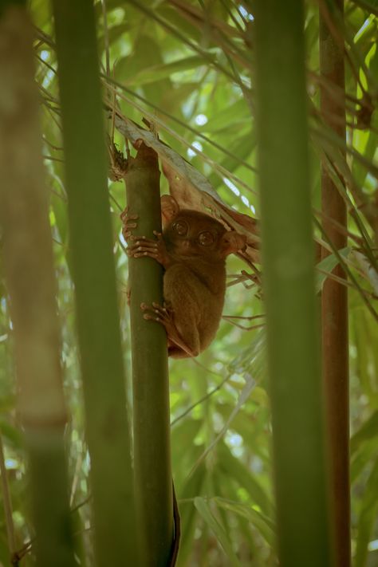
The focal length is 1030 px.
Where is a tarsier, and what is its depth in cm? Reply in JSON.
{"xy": [187, 273], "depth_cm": 75.6}
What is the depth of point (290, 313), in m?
0.42
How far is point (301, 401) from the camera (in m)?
0.42
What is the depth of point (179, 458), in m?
0.87
